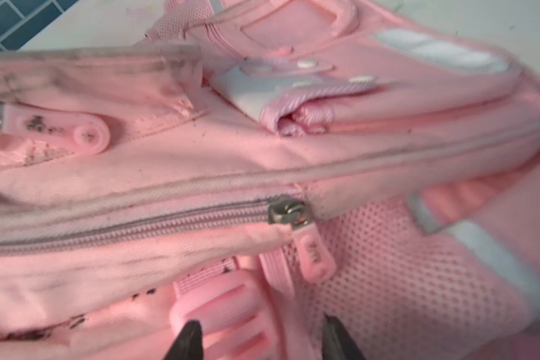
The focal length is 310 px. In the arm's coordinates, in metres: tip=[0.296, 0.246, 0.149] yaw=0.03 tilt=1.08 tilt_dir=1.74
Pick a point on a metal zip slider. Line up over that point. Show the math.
Metal zip slider: pixel (79, 132)
Spot straight below the gripper: (305, 359)
Offset right in the picture ≈ -0.061 m
Offset up in the picture ≈ 0.063 m
Picture right, in the arm's axes = (cos(yaw), sin(yaw)) = (cos(0.03), sin(0.03)) = (1.000, 0.030)
Picture up, in the arm's axes = (-sin(yaw), cos(yaw)) = (-0.030, 1.000)
Move = offset right * picture right + offset up * picture up = -0.061 * (1.000, 0.030) + 0.063 * (-0.030, 1.000) = (-0.063, 0.061) m
New position = tip + move = (0.296, 0.246) + (-0.063, 0.061) = (0.233, 0.307) m
Length of the move = sqrt((-0.063)^2 + 0.061^2) = 0.088 m
Lined up already (within 0.02 m)? 0.088 >= 0.02, so no
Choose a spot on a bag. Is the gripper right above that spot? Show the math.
Bag: pixel (275, 168)
Spot straight below the gripper: (305, 359)
Offset right in the picture ≈ 0.010 m, ignoring height (the point only appears left of the landing spot because of the viewpoint)
Offset up in the picture ≈ 0.054 m
Picture right, in the arm's axes = (cos(yaw), sin(yaw)) = (cos(0.03), sin(0.03)) = (1.000, 0.030)
Picture up, in the arm's axes = (-sin(yaw), cos(yaw)) = (-0.030, 1.000)
Move = offset right * picture right + offset up * picture up = 0.010 * (1.000, 0.030) + 0.054 * (-0.030, 1.000) = (0.008, 0.054) m
New position = tip + move = (0.296, 0.246) + (0.008, 0.054) = (0.304, 0.300) m
Length of the move = sqrt(0.008^2 + 0.054^2) = 0.055 m
Lined up (within 0.02 m)? 0.055 >= 0.02, so no
